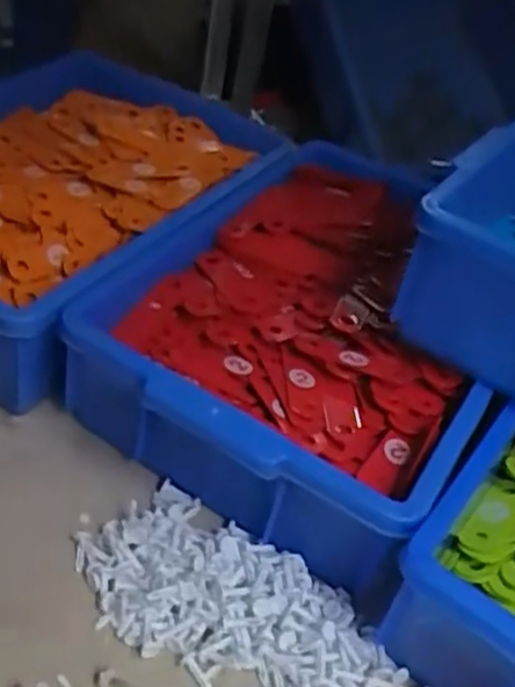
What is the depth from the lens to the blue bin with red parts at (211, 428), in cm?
56.6
